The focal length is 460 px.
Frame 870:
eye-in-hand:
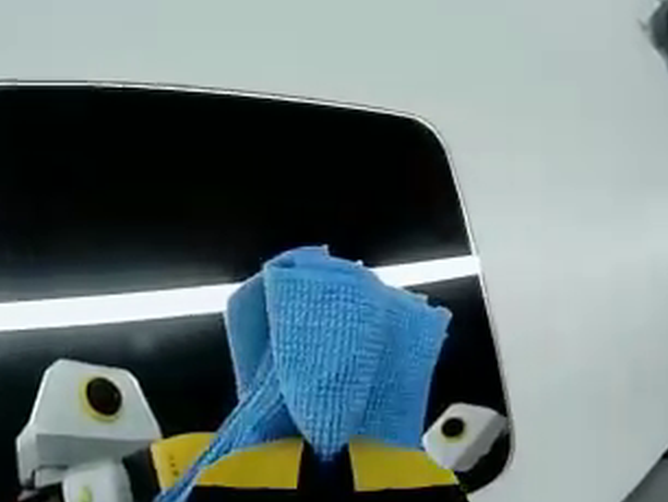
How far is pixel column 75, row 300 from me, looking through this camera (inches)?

4.6 inches.

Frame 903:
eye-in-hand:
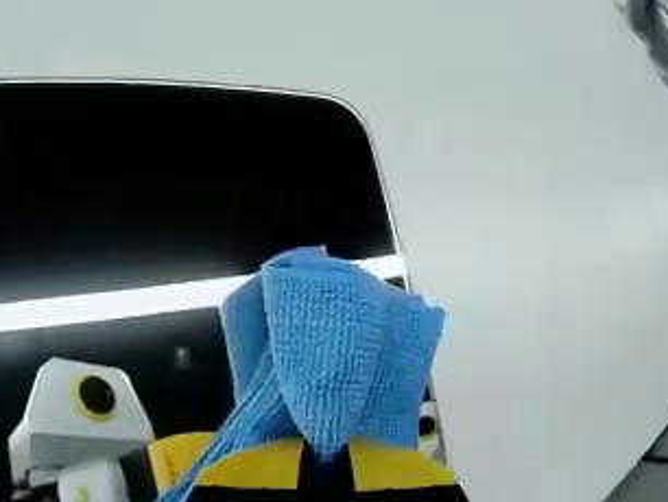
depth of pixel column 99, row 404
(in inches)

4.4 inches.

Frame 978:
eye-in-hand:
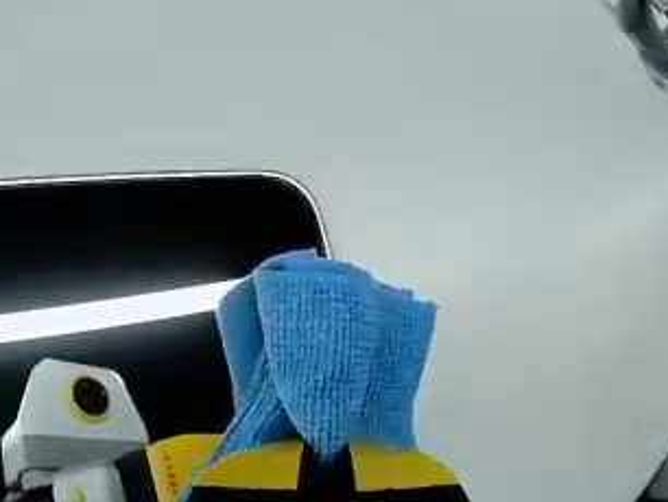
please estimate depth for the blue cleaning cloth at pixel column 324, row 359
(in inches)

4.7 inches.

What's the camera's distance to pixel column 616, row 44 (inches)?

19.9 inches.

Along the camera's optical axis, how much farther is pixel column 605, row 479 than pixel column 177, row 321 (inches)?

3.3 inches.

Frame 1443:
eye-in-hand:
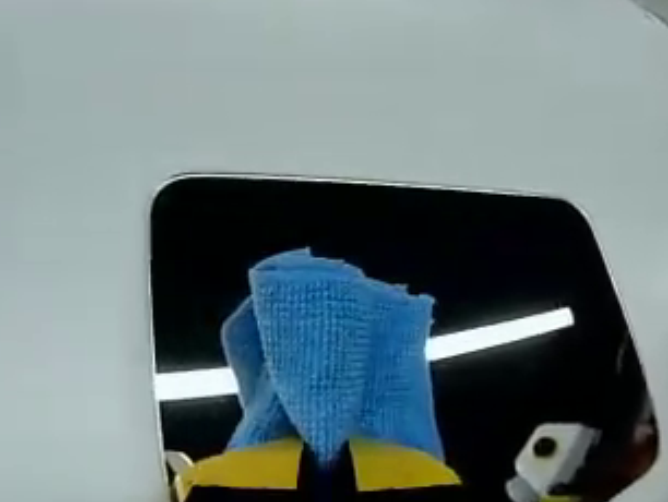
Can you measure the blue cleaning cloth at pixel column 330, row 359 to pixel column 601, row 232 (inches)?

8.7 inches.

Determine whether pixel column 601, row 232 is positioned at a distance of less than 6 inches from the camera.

No.

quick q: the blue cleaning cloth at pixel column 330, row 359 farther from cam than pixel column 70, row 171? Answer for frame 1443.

No.

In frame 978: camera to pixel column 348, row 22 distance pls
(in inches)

8.5 inches.

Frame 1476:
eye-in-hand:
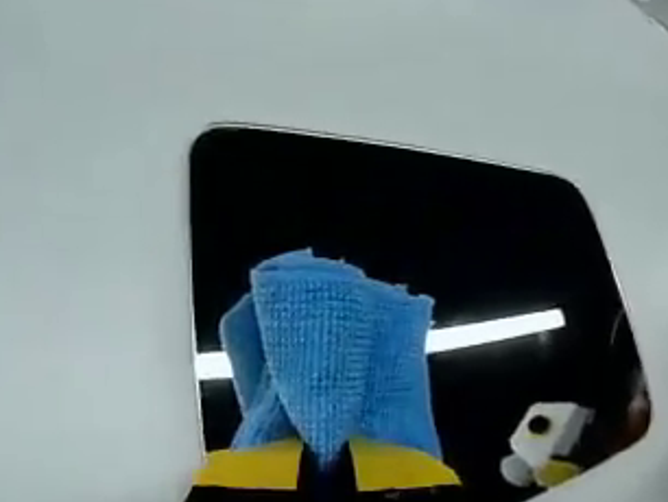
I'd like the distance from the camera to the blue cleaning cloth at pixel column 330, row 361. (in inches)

4.8 inches.

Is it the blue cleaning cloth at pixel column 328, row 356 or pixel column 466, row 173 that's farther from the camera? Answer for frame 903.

Pixel column 466, row 173.

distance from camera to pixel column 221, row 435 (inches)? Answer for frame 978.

4.8 inches.

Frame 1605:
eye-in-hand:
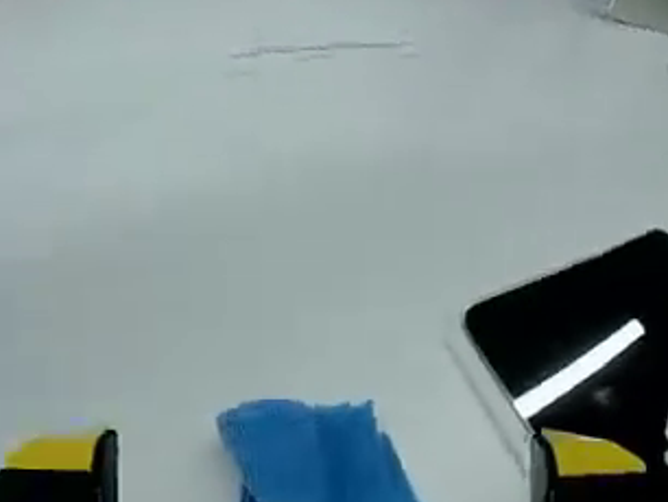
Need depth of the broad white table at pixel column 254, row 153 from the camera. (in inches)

13.2 inches.

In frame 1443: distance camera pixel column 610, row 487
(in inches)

6.6 inches.

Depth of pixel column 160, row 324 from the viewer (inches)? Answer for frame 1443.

5.4 inches.

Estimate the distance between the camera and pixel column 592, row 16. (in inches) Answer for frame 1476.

20.9 inches.

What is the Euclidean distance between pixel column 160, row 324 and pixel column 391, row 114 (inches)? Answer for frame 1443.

6.3 inches.

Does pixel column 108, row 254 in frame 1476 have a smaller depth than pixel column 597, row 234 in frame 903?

Yes.

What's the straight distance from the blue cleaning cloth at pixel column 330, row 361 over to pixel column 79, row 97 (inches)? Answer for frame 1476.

5.8 inches.

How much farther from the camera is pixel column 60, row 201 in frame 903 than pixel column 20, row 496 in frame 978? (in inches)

1.4 inches.

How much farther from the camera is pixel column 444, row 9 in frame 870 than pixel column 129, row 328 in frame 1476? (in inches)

5.2 inches.

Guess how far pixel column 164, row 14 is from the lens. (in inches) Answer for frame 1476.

8.1 inches.

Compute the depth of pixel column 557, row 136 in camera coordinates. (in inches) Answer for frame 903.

11.2 inches.

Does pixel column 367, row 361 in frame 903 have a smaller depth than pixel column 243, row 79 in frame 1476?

Yes.

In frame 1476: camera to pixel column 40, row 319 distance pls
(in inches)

4.8 inches.

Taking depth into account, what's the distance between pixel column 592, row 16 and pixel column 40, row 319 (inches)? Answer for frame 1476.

28.2 inches.

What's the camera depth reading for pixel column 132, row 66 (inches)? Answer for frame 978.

5.9 inches.

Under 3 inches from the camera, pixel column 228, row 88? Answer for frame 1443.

No.

